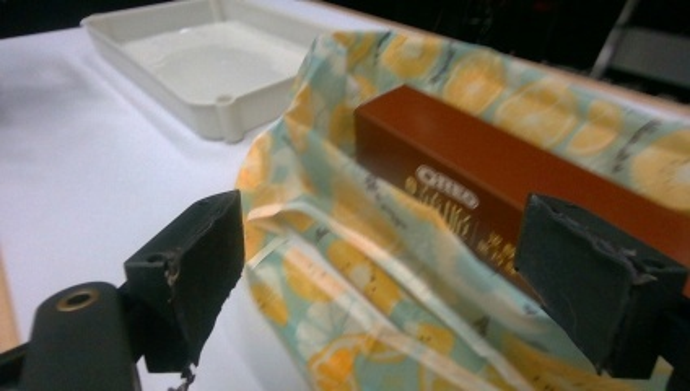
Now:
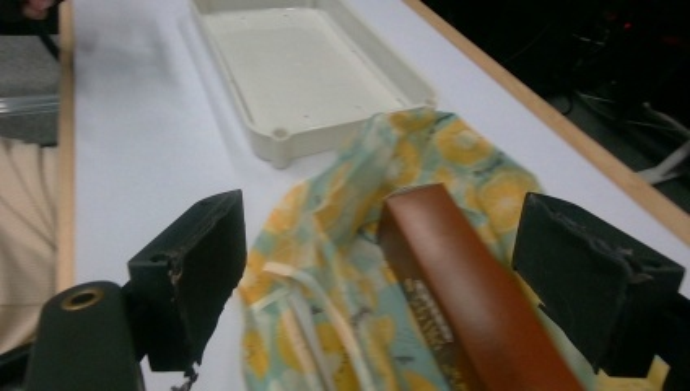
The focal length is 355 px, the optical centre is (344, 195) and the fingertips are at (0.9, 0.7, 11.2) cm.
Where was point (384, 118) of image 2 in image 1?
[327, 34]
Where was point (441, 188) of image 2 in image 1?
[406, 88]
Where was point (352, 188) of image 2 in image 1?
[317, 95]
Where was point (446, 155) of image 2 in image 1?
[399, 72]
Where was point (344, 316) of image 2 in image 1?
[355, 230]
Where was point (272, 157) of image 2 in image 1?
[223, 131]
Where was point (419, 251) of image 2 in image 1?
[409, 136]
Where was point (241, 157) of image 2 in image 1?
[189, 143]
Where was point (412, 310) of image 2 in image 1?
[427, 205]
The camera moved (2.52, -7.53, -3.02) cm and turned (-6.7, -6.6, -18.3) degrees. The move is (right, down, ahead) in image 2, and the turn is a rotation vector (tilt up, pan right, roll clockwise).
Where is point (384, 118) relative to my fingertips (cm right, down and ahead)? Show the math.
Match in image 1: (327, 34)
Lens distortion: small
With the camera's turn undone = (327, 34) rotated by (6.7, 6.6, 18.3) degrees = (430, -11)
Disparity in y = -11 − 118 = -129 px
Pixels from centre = -11 − 195 = -206 px
Depth = (focal length × move down − pixels from centre × move ahead) ÷ disparity = (355 × (-7.53) − (-206) × (-3.02)) ÷ (-129) = (-2673.15 − 622.12) ÷ (-129) = -3295.27 ÷ (-129) = 25.5 cm
Right of the camera = (x − centre x) × depth ÷ focal length = (384 − 344) × 25.5 ÷ 355 = 2.9 cm
Down from the camera = (y − centre y) × depth ÷ focal length = (118 − 195) × 25.5 ÷ 355 = -5.5 cm
From the fingertips = (right, down, depth) − fingertips = (2.9, -5.5, 25.5) − (0.9, 0.7, 11.2) = (2.0, -6.2, 14.3) cm
Is that point where the fingertips would close? no
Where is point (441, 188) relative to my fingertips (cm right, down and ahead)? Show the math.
Match in image 1: (406, 88)
Lens distortion: small
With the camera's turn undone = (406, 88) rotated by (6.7, 6.6, 18.3) degrees = (492, 71)
Disparity in y = 71 − 188 = -117 px
Pixels from centre = 71 − 195 = -124 px
Depth = (focal length × move down − pixels from centre × move ahead) ÷ disparity = (355 × (-7.53) − (-124) × (-3.02)) ÷ (-117) = (-2673.15 − 374.48) ÷ (-117) = -3047.63 ÷ (-117) = 26.0 cm
Right of the camera = (x − centre x) × depth ÷ focal length = (441 − 344) × 26.0 ÷ 355 = 7.1 cm
Down from the camera = (y − centre y) × depth ÷ focal length = (188 − 195) × 26.0 ÷ 355 = -0.5 cm
From the fingertips = (right, down, depth) − fingertips = (7.1, -0.5, 26.0) − (0.9, 0.7, 11.2) = (6.2, -1.2, 14.8) cm
Is that point where the fingertips would close? no
